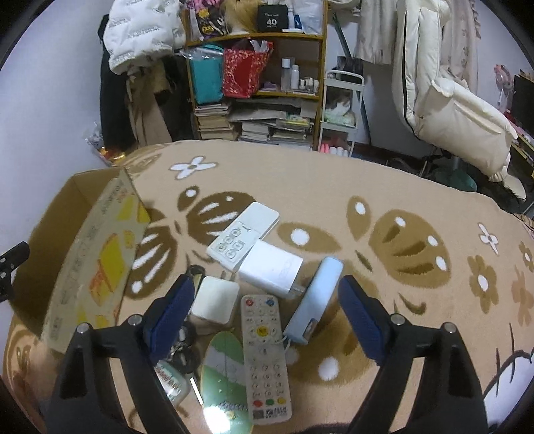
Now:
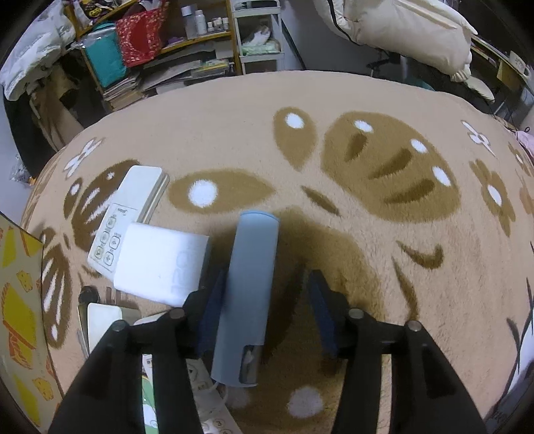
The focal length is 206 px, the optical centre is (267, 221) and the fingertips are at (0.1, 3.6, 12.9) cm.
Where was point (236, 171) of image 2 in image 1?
[322, 230]
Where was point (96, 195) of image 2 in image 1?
[216, 207]
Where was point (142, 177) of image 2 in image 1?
[263, 213]
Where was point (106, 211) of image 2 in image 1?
[230, 224]
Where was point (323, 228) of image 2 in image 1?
[362, 276]
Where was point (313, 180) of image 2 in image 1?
[362, 248]
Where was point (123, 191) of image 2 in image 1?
[247, 216]
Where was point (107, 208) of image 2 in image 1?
[230, 221]
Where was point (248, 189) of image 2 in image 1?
[326, 243]
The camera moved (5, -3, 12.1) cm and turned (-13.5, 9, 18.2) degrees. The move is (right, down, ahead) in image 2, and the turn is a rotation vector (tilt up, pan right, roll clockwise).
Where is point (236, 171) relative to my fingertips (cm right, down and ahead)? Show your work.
Match in image 1: (322, 230)
Lens distortion: too large to triangulate
Depth ~ 17.5 cm
Right of the camera ~ -2.7 cm
Down from the camera ~ -4.4 cm
From the fingertips = (right, down, depth) - fingertips = (-2.7, -4.4, 17.5) - (0.1, 3.6, 12.9) = (-2.8, -8.0, 4.6) cm
Would the fingertips close on that exact spot? no
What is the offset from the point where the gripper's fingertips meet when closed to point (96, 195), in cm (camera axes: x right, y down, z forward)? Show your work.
Match in image 1: (216, 207)
Lens distortion: too large to triangulate
Depth ~ 17.5 cm
Right of the camera ~ -19.6 cm
Down from the camera ~ -3.0 cm
From the fingertips = (right, down, depth) - fingertips = (-19.6, -3.0, 17.5) - (0.1, 3.6, 12.9) = (-19.7, -6.6, 4.6) cm
Would the fingertips close on that exact spot? no
